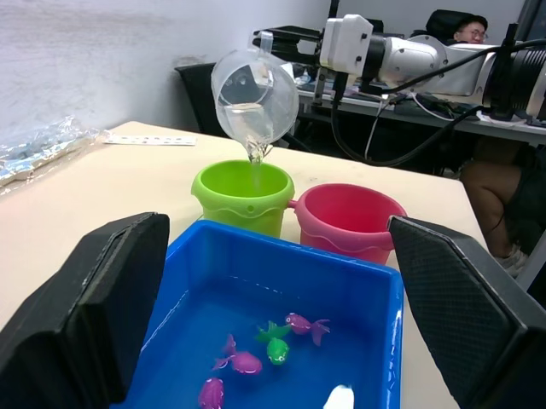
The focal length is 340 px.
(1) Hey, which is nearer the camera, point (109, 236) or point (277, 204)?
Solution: point (109, 236)
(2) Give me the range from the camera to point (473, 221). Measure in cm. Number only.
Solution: 50.8
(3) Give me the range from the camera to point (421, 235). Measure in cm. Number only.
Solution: 8.0
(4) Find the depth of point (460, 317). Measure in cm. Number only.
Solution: 6.5
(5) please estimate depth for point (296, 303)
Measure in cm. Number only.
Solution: 31.4
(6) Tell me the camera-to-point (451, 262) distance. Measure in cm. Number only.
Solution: 6.8
